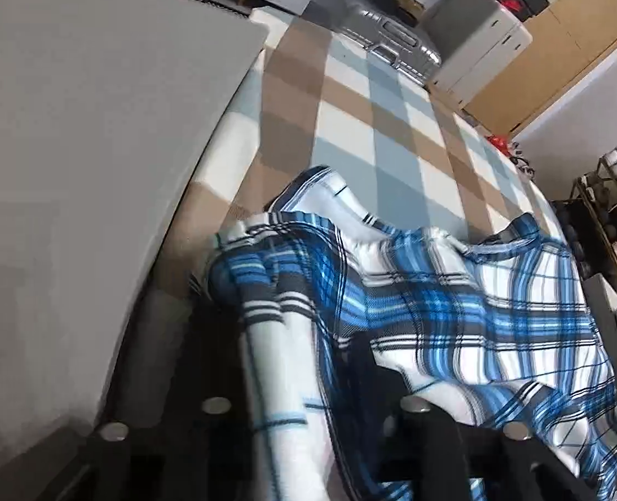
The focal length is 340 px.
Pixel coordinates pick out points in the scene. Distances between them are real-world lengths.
distance between the spot at pixel [556, 58] and the spot at pixel [510, 132]	0.68 meters
less depth (the spot at pixel [464, 41] vs the spot at pixel [551, 57])	The spot at pixel [464, 41]
the spot at pixel [510, 132]-the spot at pixel [556, 58] closer to camera	The spot at pixel [556, 58]
the spot at pixel [509, 75] camera distance	1.66 meters
shallower of the spot at pixel [498, 44] and the spot at pixel [568, 139]	The spot at pixel [498, 44]
